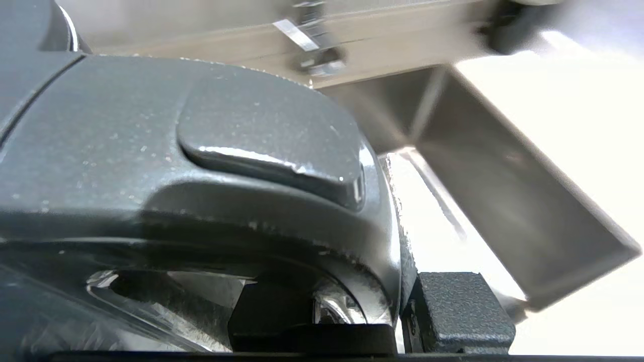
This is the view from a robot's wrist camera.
the spot at (429, 46) camera distance	23.6 inches.
the spot at (617, 214) depth (from camera)	16.4 inches.
the spot at (472, 121) observed depth	21.8 inches.
depth reading for the spot at (491, 80)	22.3 inches.
the spot at (541, 100) depth (from camera)	21.8 inches.
sensor-to-spot at (519, 60) distance	24.1 inches.
dist the spot at (470, 94) to the spot at (519, 60)	6.3 inches.
depth at the spot at (470, 94)	21.6 inches.
